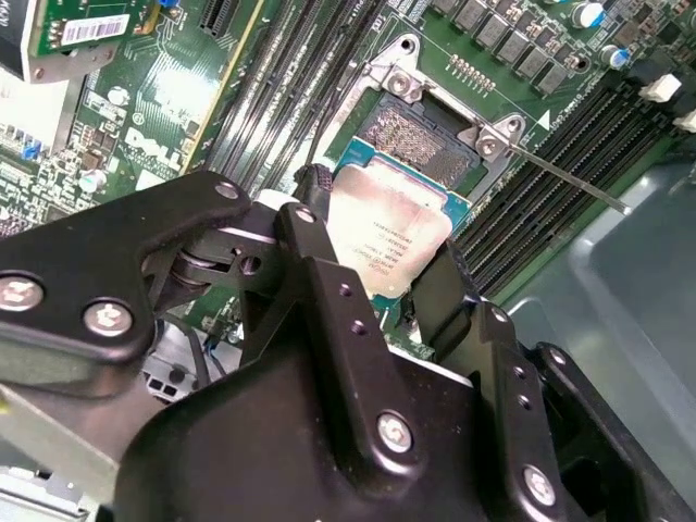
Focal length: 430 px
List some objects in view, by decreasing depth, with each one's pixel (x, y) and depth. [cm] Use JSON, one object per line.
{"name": "green motherboard", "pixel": [244, 94], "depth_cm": 17.8}
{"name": "white plastic connector", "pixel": [687, 123], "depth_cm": 16.2}
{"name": "white plastic connector", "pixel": [662, 89], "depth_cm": 15.6}

